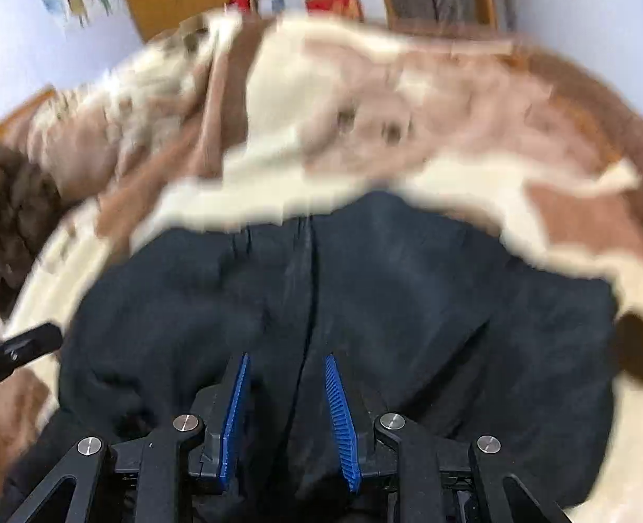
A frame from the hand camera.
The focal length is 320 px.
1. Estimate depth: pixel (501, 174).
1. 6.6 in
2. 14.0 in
2
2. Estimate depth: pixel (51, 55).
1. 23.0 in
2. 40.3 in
2
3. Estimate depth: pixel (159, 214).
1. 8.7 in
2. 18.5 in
2
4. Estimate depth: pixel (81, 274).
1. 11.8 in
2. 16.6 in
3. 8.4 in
2
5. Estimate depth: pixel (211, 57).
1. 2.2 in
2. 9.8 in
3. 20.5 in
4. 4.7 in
3
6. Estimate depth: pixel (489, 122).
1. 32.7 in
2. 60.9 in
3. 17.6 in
3
